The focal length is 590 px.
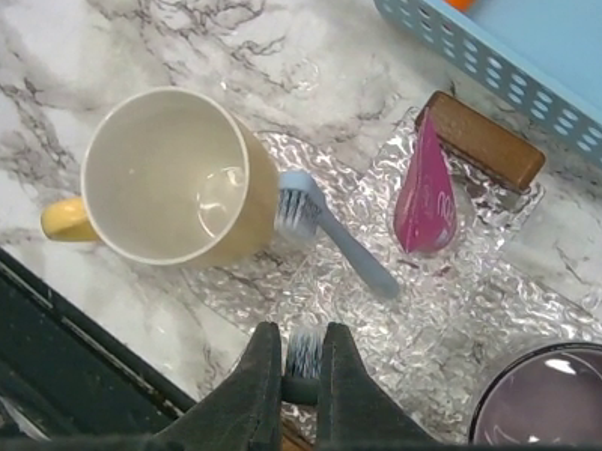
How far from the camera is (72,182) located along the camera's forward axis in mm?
400

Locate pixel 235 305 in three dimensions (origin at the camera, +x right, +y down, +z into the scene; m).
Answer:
(-0.040, 0.050, 0.362)

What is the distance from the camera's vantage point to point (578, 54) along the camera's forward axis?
0.33 m

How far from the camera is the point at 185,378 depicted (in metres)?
0.36

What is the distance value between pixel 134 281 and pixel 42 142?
0.12 m

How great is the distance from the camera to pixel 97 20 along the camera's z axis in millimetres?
410

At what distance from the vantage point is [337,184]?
356mm

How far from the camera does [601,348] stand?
22.7 centimetres

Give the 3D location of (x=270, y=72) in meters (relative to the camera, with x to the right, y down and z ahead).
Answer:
(-0.019, -0.095, 0.375)

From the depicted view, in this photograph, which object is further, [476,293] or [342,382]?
[476,293]

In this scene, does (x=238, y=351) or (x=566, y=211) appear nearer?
(x=566, y=211)

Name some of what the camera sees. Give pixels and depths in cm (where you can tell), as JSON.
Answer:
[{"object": "clear tray", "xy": [467, 305]}, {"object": "pink toothpaste tube", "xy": [425, 191], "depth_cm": 20.1}, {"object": "yellow mug", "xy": [167, 175], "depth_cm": 32.5}, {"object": "purple mug", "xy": [583, 417], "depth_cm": 29.9}]

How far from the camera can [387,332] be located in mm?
337

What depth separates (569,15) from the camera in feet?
1.08

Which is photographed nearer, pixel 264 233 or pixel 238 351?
pixel 264 233

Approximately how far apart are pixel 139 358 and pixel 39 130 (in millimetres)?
169

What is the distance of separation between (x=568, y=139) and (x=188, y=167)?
0.683ft

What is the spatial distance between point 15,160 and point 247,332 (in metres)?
0.20
